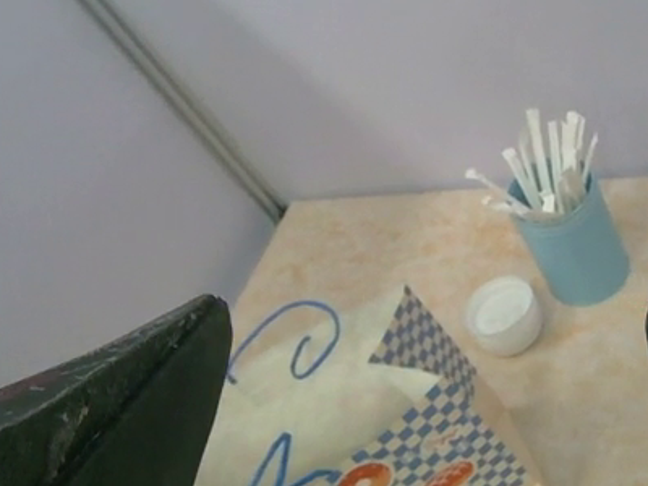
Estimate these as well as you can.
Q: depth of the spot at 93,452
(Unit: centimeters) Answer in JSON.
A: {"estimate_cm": 10.0}
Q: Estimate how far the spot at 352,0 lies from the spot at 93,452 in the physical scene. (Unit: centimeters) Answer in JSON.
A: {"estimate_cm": 84.7}
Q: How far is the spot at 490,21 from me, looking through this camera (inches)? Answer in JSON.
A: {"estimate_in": 31.9}
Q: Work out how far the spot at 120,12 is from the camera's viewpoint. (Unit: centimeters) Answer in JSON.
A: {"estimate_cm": 107.3}
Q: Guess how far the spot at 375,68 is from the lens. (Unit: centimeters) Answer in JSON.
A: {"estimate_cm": 95.2}
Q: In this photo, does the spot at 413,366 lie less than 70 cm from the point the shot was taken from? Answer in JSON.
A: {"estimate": true}
